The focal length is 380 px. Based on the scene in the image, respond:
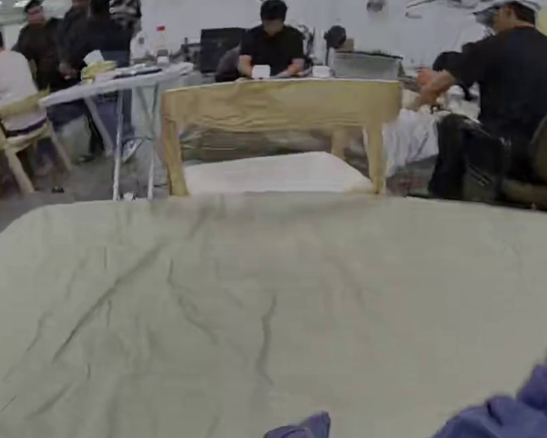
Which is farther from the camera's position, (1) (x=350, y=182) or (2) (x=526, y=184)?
(2) (x=526, y=184)

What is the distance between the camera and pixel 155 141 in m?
1.583

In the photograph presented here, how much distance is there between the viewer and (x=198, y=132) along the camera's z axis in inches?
29.52

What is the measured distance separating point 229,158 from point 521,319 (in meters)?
1.417

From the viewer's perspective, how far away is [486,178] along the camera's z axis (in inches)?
54.36

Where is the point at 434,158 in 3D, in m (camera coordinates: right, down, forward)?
(0.737, -0.316, 1.717)

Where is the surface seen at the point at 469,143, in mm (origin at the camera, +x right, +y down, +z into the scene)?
(776, -349, 1443)

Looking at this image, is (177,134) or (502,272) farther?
(177,134)

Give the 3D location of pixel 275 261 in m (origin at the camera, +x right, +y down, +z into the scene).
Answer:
(0.002, 0.060, 0.551)

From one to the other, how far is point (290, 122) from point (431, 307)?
1.360 feet

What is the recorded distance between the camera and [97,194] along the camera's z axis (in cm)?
234.4

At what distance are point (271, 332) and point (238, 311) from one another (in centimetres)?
5.6

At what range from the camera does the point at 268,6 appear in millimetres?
2698

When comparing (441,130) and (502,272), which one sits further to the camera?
(441,130)

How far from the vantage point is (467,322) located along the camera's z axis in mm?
415

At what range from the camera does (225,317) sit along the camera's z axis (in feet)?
1.447

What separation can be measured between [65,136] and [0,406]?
315.0 centimetres

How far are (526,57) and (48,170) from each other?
329.6 cm

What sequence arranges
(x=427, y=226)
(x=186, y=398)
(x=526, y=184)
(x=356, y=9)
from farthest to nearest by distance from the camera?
(x=356, y=9) → (x=526, y=184) → (x=427, y=226) → (x=186, y=398)

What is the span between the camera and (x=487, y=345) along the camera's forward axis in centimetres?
37.6

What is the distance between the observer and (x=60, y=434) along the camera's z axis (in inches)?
11.71

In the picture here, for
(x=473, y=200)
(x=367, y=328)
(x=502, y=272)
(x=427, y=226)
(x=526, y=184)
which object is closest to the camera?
(x=367, y=328)

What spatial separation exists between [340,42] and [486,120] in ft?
13.739
